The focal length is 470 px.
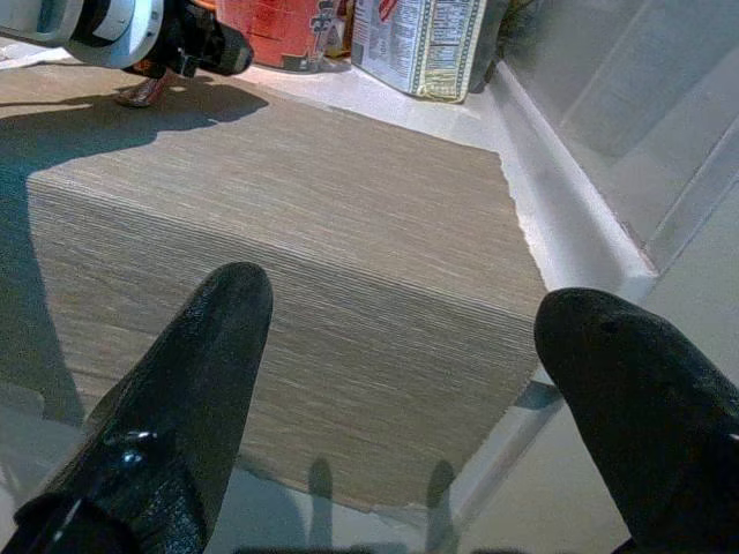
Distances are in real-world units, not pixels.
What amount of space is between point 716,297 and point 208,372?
18.5cm

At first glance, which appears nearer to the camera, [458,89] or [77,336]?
[77,336]

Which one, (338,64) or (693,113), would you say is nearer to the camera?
(693,113)

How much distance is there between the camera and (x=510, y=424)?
0.767 feet

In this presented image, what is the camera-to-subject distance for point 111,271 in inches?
8.34

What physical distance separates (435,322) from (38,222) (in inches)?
7.01

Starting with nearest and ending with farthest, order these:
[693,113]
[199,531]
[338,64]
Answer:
[199,531], [693,113], [338,64]

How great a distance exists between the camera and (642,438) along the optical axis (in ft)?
0.23

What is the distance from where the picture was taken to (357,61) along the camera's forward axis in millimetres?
526

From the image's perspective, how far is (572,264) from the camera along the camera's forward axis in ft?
0.75

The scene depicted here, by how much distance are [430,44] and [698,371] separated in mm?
445

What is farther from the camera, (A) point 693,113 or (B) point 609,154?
(B) point 609,154

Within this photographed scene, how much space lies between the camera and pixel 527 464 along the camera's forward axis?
246mm

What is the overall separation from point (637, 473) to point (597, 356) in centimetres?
1.9

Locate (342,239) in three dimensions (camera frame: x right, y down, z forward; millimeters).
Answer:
(-12, -15, 209)

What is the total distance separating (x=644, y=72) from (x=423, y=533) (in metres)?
0.31

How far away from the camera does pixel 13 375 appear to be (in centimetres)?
28.3

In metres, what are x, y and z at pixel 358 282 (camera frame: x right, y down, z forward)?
(-0.005, 0.004, 0.193)

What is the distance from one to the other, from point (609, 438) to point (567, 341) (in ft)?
0.06

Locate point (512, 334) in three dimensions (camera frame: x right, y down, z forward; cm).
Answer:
(6.0, 2.6, 19.6)

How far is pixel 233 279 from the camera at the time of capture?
87 millimetres

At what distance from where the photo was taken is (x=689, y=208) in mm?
171

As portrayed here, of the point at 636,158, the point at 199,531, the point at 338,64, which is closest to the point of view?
the point at 199,531
